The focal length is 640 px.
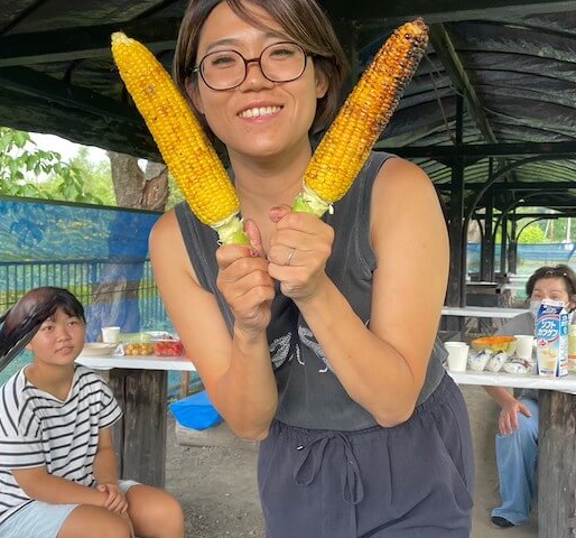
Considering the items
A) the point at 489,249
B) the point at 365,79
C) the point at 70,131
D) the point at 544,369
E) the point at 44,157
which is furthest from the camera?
the point at 489,249

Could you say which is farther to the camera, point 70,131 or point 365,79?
point 70,131

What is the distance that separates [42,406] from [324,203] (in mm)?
1959

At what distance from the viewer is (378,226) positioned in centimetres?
115

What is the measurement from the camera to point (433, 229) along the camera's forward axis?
3.78 feet

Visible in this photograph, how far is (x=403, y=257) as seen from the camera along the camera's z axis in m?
1.12

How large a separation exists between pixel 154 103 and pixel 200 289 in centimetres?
37

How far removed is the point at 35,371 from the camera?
263cm

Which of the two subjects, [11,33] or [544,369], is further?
[11,33]

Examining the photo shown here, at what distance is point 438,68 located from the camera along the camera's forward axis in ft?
20.6

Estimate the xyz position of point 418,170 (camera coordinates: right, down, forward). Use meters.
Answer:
(0.25, -0.19, 1.23)

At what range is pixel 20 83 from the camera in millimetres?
4409

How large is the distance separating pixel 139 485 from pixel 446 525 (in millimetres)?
1920

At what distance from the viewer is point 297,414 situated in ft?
4.10

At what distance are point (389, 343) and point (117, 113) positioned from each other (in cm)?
481

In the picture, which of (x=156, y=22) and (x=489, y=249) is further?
(x=489, y=249)

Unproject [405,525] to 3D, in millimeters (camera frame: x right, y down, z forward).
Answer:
(217, 476, 1197)

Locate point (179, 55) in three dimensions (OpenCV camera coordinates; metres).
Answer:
(-0.21, -0.41, 1.24)

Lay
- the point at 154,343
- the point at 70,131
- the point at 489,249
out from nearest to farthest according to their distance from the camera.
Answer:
the point at 154,343 < the point at 70,131 < the point at 489,249

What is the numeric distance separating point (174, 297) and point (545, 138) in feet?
30.8

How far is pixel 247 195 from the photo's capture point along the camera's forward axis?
1.28m

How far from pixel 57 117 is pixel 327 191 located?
4376mm

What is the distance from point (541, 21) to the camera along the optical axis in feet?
14.4
